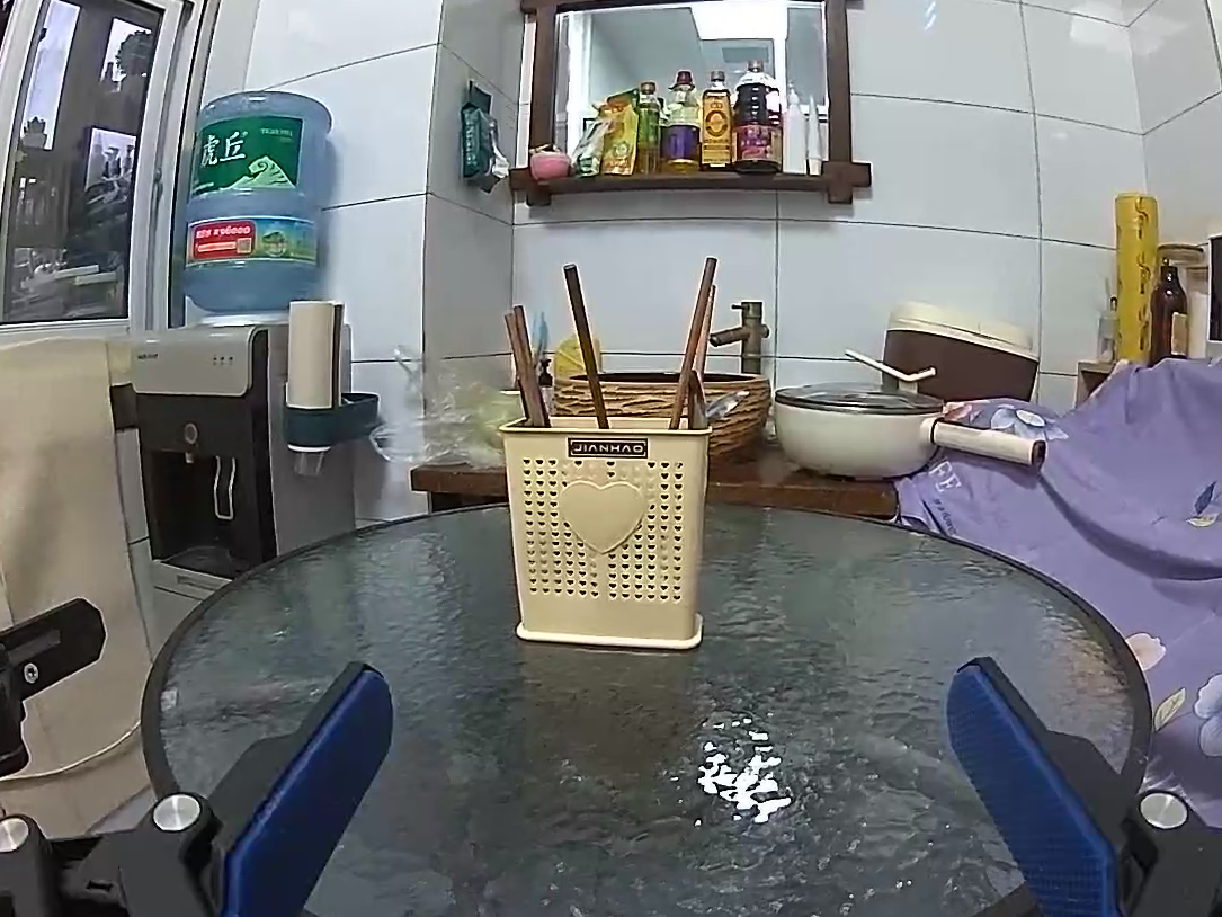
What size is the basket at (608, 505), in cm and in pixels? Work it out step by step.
Physical size ≈ 13.2 cm
Edges: (513, 532), (702, 532)
Apparent size = 702 - 513 = 189 px
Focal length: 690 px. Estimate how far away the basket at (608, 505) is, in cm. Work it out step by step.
Distance = focal length · physical size / apparent size = 690 · 13.2 / 189 = 48.2 cm
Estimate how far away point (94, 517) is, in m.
0.889
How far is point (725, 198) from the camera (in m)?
1.428
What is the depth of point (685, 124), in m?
1.330
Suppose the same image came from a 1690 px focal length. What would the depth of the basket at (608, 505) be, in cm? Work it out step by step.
Distance = focal length · physical size / apparent size = 1690 · 13.2 / 189 = 118.0 cm
